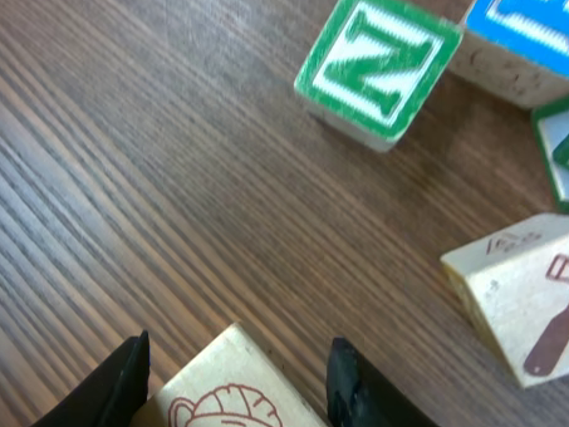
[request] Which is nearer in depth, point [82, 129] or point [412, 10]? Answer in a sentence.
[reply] Looking at point [82, 129] and point [412, 10], the camera sits closer to point [412, 10].
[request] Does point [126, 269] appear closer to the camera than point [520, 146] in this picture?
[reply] No.
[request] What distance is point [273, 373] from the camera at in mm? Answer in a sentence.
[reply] The camera depth at point [273, 373] is 84 mm.
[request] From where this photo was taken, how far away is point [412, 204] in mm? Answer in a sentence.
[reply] The depth of point [412, 204] is 130 mm.
